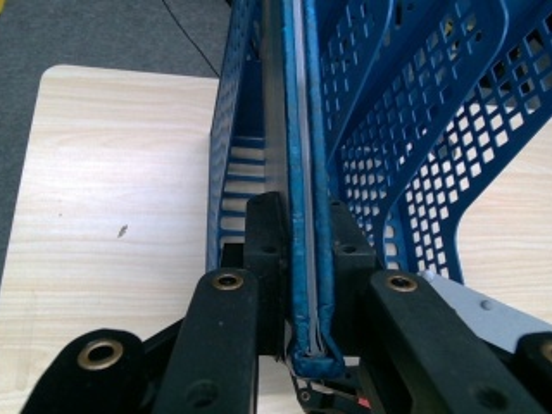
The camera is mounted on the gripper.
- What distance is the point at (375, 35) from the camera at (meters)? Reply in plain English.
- Along the camera's viewing axis, the point at (375, 35) is 0.240 meters out.
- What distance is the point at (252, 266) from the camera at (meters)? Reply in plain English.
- Along the camera's viewing axis, the point at (252, 266) is 0.083 meters out.
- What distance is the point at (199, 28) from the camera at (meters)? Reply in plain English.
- Along the camera's viewing axis, the point at (199, 28) is 1.299 meters out.
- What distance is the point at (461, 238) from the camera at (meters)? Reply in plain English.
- Along the camera's viewing axis, the point at (461, 238) is 0.509 meters out.
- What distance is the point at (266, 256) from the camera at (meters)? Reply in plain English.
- Along the camera's viewing axis, the point at (266, 256) is 0.083 meters out.
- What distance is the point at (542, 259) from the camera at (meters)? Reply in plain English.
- Along the camera's viewing axis, the point at (542, 259) is 0.529 meters out.
